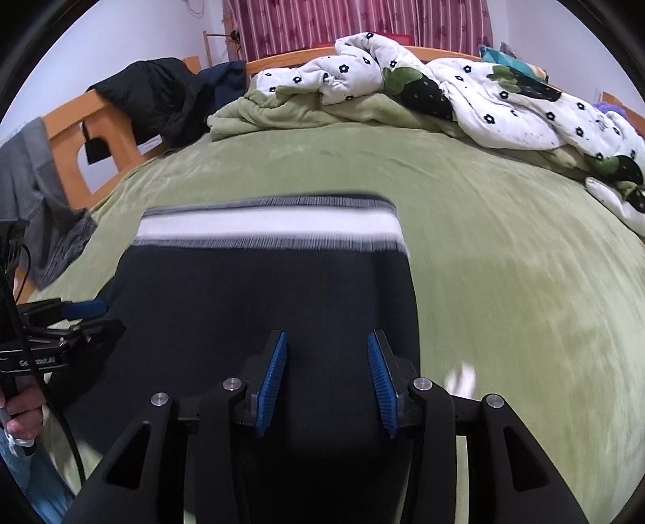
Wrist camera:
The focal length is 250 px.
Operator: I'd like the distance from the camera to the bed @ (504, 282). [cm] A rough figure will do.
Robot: About 19 cm from the camera.
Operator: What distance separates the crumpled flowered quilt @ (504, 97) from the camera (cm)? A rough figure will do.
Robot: Roughly 37 cm from the viewpoint.
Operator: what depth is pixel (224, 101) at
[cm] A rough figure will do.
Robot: That's 75 cm.
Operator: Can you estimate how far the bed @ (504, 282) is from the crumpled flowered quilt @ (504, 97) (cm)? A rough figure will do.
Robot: Close to 54 cm.
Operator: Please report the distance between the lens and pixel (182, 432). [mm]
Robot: I'd say 61 mm.
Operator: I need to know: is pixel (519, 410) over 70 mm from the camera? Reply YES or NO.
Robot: YES
